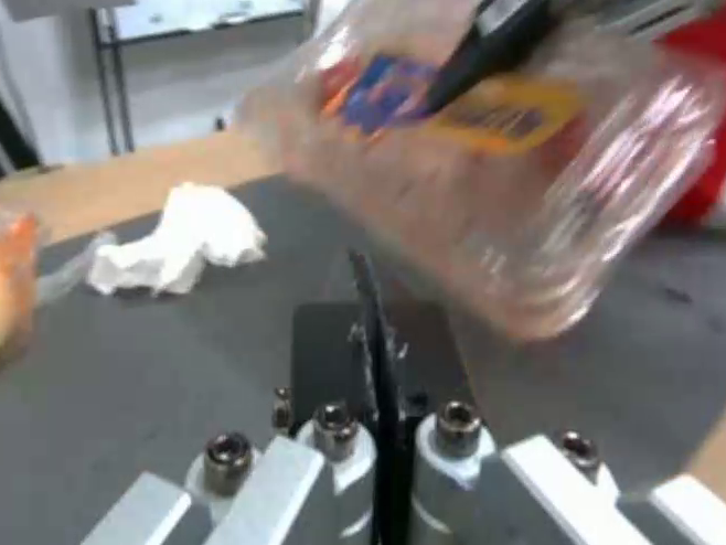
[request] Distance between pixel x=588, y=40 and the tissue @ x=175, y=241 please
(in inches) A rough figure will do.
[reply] 9 inches
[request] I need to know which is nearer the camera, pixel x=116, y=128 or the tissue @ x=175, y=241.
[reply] the tissue @ x=175, y=241
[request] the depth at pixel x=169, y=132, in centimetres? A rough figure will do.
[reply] 291 centimetres
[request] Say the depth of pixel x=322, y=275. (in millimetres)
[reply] 331 millimetres
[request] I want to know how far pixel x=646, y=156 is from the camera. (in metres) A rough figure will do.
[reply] 0.20 metres
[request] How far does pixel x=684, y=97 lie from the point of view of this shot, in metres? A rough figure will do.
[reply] 0.20 metres
